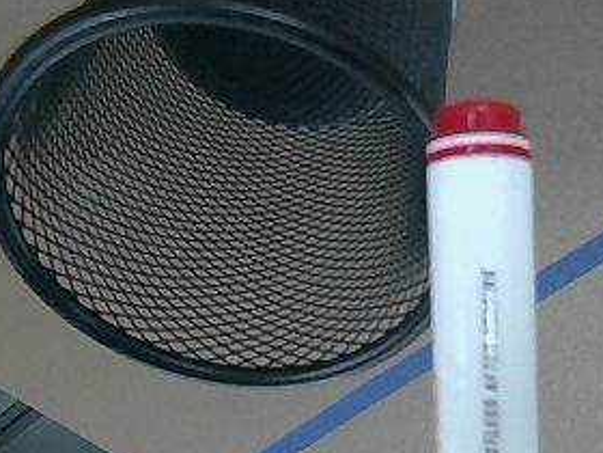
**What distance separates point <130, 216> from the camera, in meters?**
The z-distance from the camera to point <130, 216> is 0.241 meters.

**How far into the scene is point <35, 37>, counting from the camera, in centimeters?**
Measured from the camera, point <35, 37> is 18.1 centimeters away.

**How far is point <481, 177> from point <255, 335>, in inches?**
Between point <481, 177> and point <255, 335>, the distance is 4.8 inches.

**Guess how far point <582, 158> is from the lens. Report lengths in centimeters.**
The estimated depth of point <582, 158> from the camera is 29.6 centimeters.

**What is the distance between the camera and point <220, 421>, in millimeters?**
The distance between the lens and point <220, 421> is 393 millimeters.

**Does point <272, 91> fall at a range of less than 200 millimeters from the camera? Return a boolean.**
false

